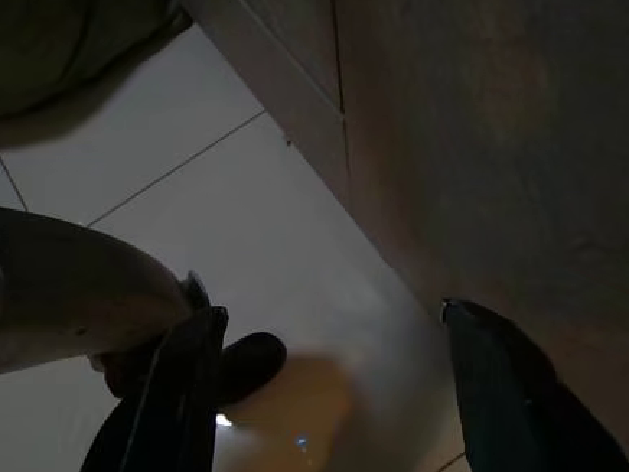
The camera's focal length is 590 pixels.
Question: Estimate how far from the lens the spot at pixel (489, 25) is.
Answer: Around 26.0 cm.

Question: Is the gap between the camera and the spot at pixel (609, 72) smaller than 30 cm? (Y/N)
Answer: Y.

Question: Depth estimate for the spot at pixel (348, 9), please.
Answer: Around 38.1 cm.

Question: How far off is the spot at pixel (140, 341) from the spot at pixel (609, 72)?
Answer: Around 33.6 cm.

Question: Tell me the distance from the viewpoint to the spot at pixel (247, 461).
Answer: Around 69.8 cm.

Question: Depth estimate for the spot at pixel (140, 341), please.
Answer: Around 42.0 cm.

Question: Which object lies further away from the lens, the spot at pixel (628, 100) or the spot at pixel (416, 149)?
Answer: The spot at pixel (416, 149).

